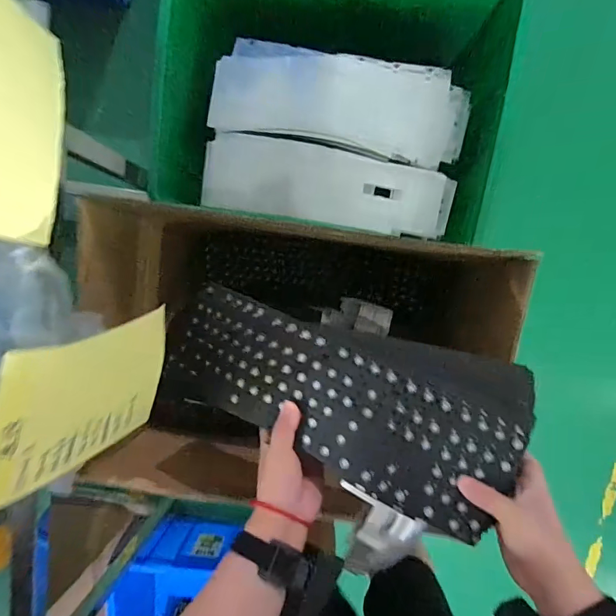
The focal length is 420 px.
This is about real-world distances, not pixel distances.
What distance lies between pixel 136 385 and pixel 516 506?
15.30 inches

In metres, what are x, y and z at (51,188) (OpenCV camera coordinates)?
(-0.176, -0.080, 0.300)

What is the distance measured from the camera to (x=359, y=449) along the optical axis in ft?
1.367

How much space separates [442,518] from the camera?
398mm

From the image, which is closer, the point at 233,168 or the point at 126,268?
the point at 126,268

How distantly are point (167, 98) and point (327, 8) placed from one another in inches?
14.86

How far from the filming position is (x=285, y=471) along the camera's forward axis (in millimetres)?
429

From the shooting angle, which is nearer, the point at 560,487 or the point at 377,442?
the point at 377,442

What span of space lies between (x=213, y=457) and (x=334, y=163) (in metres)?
0.624

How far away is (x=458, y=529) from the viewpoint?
15.60 inches

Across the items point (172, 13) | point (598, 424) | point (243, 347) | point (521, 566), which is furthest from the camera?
point (598, 424)

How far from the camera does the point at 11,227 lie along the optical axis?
28.5 centimetres

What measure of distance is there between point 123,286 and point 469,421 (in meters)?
0.576

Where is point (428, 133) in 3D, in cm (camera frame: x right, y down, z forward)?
(23.0, -32.2, 82.4)

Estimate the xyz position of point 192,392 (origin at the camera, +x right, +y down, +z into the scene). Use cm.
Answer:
(-22.9, 17.3, 82.1)

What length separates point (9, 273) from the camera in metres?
0.267

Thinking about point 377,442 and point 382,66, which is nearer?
point 377,442

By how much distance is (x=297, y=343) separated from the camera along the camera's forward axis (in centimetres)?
46.6

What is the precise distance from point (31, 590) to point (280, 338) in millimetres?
518

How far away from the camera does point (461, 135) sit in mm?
835

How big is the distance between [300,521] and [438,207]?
63.0cm

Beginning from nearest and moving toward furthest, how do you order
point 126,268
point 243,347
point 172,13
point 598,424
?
point 243,347, point 126,268, point 172,13, point 598,424

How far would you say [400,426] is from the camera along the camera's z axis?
41.4 centimetres
